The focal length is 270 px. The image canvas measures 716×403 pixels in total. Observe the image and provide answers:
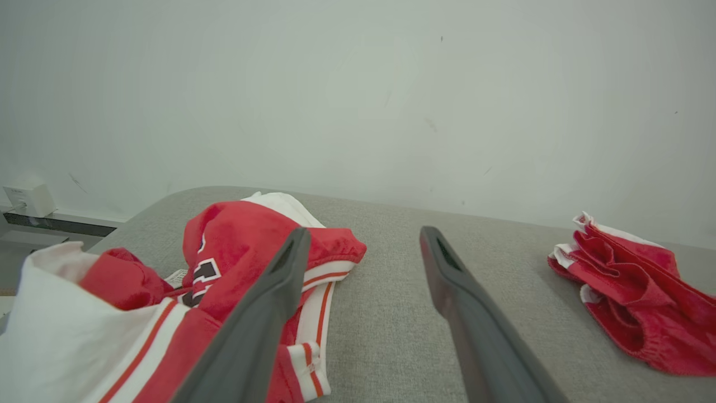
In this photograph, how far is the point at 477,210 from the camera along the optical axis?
0.679 m

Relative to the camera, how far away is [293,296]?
0.273 ft

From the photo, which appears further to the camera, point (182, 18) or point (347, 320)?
point (182, 18)

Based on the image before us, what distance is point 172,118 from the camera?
0.598 meters

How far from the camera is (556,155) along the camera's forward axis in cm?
61.4

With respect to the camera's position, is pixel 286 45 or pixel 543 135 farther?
pixel 543 135

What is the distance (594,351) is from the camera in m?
0.210

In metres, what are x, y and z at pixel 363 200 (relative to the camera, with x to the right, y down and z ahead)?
(0.012, -0.035, 0.670)

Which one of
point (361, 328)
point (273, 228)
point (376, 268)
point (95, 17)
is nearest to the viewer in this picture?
point (273, 228)

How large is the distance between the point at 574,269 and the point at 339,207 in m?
0.271

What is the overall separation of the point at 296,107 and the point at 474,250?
0.462 meters

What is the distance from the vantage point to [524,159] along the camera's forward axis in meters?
0.621

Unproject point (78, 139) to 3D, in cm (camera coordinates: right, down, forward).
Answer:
(-68.1, -18.2, 62.7)

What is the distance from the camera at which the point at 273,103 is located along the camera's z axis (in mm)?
577

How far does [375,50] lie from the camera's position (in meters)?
0.532

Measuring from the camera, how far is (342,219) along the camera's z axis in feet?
1.161

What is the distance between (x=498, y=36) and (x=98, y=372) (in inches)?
27.57

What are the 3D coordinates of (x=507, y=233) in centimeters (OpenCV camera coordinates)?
(20.3, 2.5, 37.0)

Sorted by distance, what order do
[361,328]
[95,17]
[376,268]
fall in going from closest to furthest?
[361,328], [376,268], [95,17]

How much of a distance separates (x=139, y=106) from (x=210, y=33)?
0.237 meters

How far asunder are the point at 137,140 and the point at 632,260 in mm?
878

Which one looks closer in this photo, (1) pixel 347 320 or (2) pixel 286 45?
(1) pixel 347 320

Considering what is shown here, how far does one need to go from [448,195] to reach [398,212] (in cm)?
31.7
